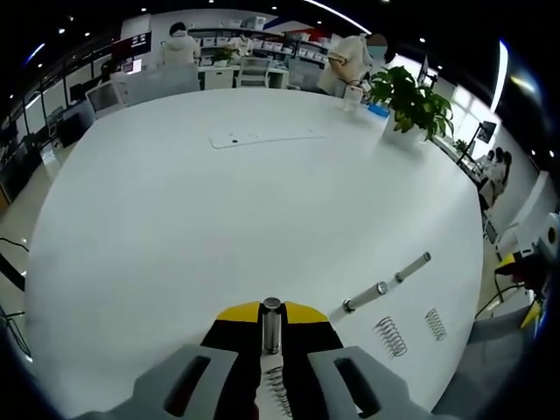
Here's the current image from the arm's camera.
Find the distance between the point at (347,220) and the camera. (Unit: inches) It's roughly 9.9 in from the lens.
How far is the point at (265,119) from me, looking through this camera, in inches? Close to 18.0 in.
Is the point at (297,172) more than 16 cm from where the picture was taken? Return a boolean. true
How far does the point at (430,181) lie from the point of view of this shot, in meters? Close to 0.446 m.
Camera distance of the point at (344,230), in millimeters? The point at (344,230) sits about 238 mm away.
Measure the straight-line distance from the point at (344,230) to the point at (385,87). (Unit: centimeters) 63.3 cm or so.
